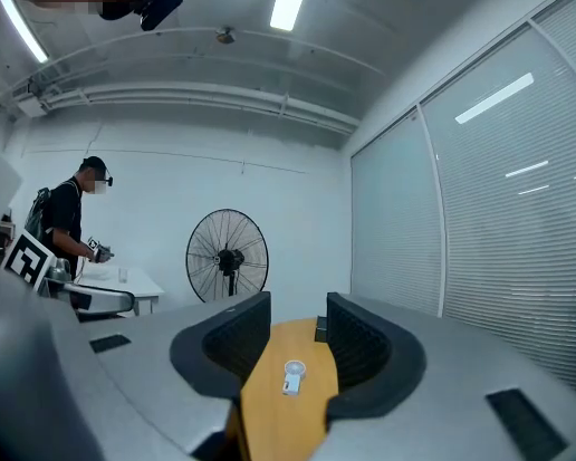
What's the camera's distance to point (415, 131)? 41.0 in.
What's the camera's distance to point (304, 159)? 88.0 in.
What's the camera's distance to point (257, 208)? 79.6 in.
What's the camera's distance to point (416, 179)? 42.7 in.
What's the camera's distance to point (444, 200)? 33.7 in.
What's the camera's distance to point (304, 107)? 65.7 in.
